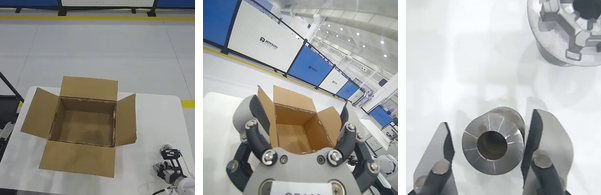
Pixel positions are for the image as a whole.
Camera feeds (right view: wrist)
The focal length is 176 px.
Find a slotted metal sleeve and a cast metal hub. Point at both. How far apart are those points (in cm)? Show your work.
Slotted metal sleeve: pixel (472, 148), depth ≈ 10.5 cm
Cast metal hub: pixel (592, 1), depth ≈ 7.7 cm
Offset in the image plane ≈ 9.4 cm
Depth offset = 10.5 - 7.7 = 2.8 cm
Distance = √(offset in the image plane² + depth offset²) = √(9.4² + 2.8²) = 9.8 cm
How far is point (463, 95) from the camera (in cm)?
15.6
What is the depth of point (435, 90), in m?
0.160
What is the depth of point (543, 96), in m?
0.141
